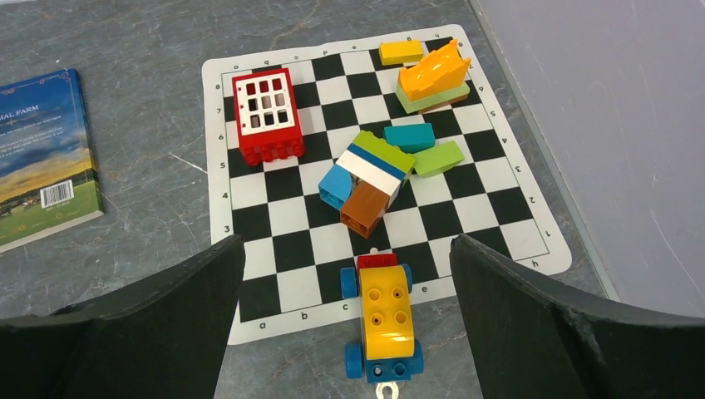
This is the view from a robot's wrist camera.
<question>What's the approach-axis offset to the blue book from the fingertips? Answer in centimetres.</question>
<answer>approx. 16.2 cm</answer>
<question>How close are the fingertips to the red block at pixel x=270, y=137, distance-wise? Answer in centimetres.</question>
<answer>approx. 24.0 cm</answer>
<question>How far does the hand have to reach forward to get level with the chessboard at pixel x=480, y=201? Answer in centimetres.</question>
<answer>approx. 15.1 cm</answer>
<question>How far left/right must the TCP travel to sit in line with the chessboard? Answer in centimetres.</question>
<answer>right by 13.5 cm</answer>
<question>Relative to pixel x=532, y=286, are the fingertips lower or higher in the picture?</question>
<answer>higher</answer>
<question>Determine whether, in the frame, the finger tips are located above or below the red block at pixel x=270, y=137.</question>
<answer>below</answer>
